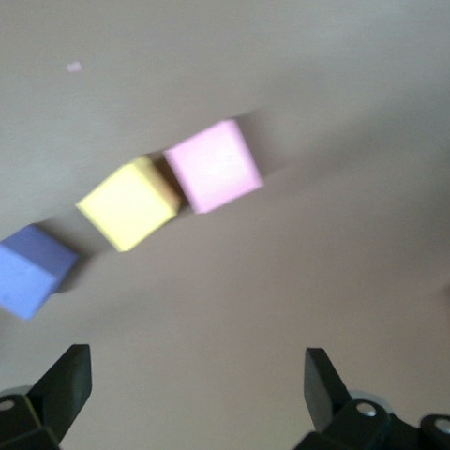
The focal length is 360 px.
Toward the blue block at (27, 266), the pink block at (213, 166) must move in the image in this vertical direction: down.
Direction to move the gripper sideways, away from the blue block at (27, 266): right.
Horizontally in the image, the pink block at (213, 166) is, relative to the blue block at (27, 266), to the right.
